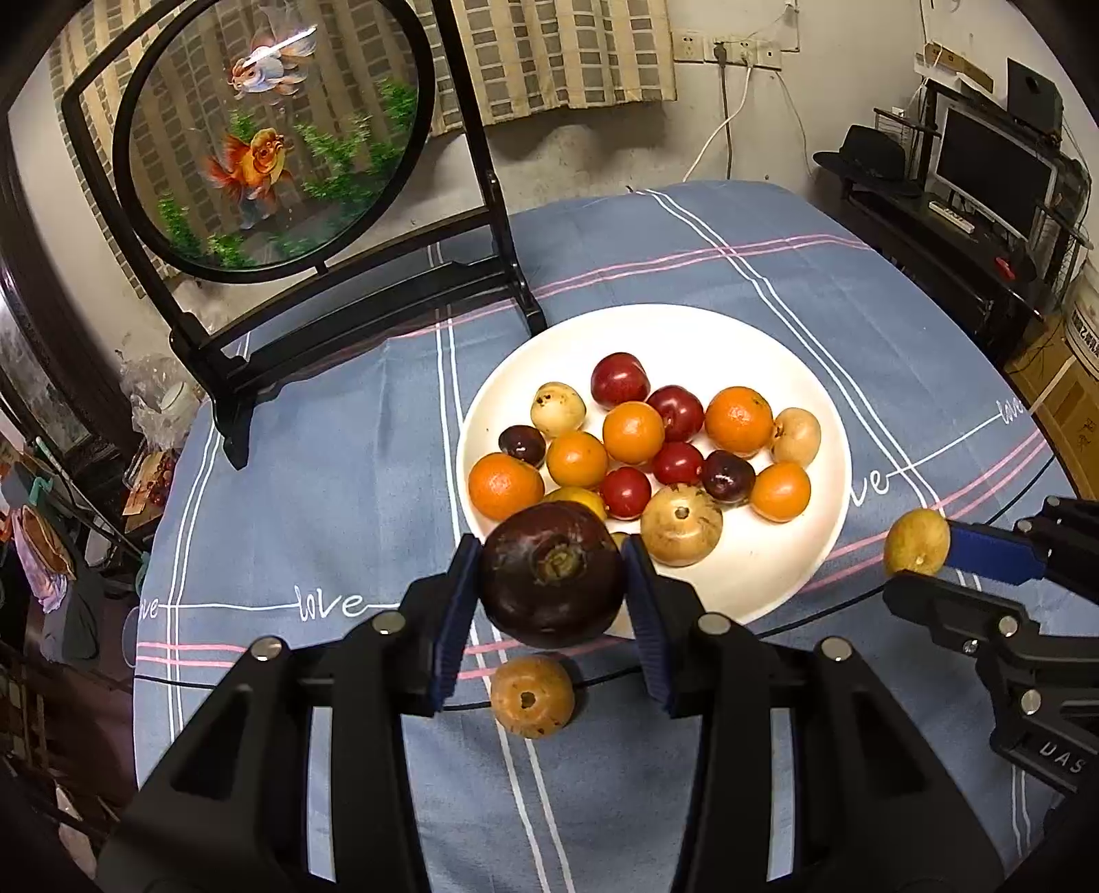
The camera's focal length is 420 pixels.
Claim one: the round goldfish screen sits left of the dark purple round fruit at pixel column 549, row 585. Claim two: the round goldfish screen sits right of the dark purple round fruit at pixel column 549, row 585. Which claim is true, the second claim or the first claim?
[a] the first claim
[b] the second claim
a
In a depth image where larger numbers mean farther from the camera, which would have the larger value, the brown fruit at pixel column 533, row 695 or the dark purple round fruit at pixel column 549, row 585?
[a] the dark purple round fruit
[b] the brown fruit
b
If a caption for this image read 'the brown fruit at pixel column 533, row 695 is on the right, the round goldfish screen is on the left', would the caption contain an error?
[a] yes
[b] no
b
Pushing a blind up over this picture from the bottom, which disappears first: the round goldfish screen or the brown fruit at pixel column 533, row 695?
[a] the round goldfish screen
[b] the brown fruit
b
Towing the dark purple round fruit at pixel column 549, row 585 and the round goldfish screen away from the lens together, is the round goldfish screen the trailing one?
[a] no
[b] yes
a
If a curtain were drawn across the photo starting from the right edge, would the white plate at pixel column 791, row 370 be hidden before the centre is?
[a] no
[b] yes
b
